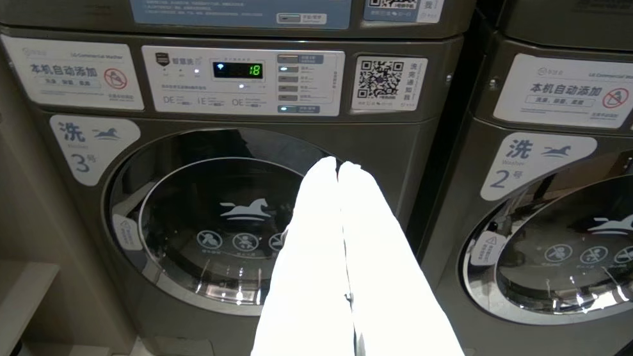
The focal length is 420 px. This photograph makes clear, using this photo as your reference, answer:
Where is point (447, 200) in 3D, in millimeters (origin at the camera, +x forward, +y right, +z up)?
(813, 252, -44)

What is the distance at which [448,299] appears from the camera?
98.6 centimetres

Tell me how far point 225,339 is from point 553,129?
908 mm

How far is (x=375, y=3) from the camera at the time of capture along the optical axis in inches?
21.71

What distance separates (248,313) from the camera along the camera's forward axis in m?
0.992

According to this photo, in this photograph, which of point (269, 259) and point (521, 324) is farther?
point (521, 324)

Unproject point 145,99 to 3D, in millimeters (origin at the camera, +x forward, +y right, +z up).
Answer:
(627, -258, 118)

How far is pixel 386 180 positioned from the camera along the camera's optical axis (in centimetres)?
75.0

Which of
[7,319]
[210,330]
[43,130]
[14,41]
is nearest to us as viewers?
[14,41]

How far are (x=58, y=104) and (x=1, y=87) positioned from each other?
0.324 ft

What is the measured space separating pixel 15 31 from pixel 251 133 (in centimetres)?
35.4

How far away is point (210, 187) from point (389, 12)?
16.90 inches

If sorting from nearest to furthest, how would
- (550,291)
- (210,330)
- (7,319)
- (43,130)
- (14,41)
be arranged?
(14,41), (43,130), (7,319), (550,291), (210,330)

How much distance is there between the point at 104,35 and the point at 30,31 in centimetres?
10.4

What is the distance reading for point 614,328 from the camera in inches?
42.55

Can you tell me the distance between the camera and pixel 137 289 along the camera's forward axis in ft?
3.184

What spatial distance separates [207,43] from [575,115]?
55.6 centimetres

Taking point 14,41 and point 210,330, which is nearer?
point 14,41

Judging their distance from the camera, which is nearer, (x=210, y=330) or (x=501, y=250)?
(x=501, y=250)

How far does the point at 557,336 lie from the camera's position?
109.2 centimetres

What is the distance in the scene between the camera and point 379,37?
0.579 m

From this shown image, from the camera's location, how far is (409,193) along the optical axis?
0.791 meters

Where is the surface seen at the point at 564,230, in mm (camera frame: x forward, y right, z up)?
(846, 494, -105)
